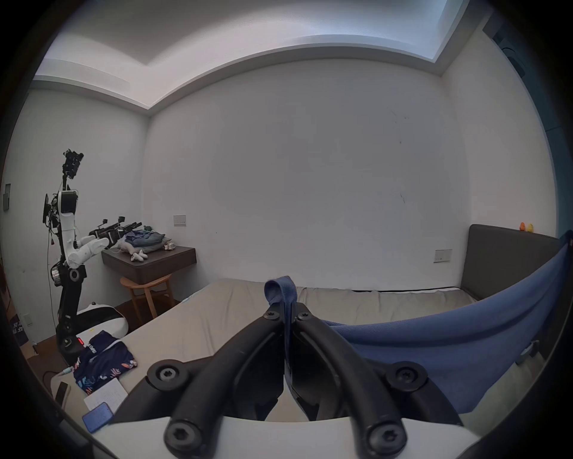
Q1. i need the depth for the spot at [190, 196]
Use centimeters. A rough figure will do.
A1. ~130 cm

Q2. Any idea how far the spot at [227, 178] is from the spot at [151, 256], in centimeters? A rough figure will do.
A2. ~85 cm

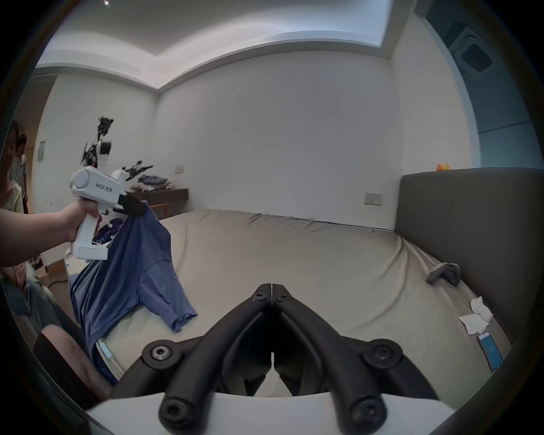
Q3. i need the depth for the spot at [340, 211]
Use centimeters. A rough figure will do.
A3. ~133 cm

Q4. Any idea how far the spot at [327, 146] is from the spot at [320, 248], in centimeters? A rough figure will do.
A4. ~93 cm

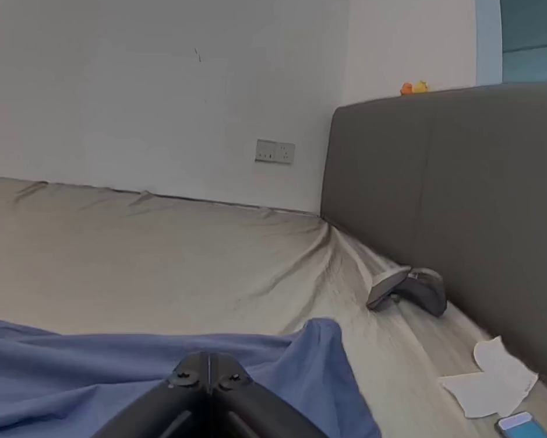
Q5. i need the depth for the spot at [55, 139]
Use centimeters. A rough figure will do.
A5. ~123 cm

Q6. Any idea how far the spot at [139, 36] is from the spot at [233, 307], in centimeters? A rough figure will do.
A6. ~126 cm

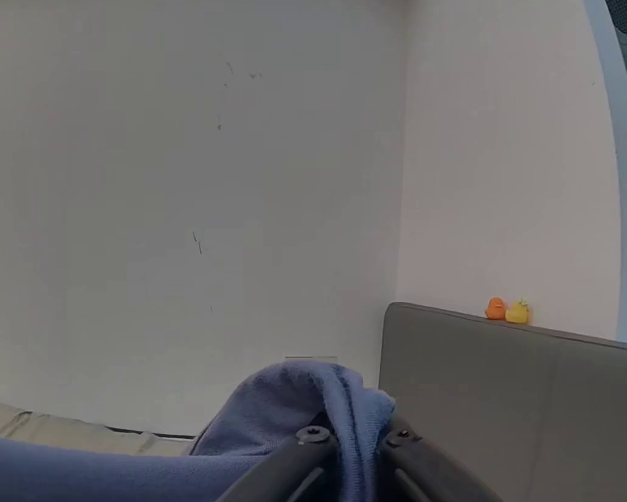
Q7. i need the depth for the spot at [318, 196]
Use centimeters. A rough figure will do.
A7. ~115 cm

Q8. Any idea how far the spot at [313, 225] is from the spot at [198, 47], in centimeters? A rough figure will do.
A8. ~78 cm

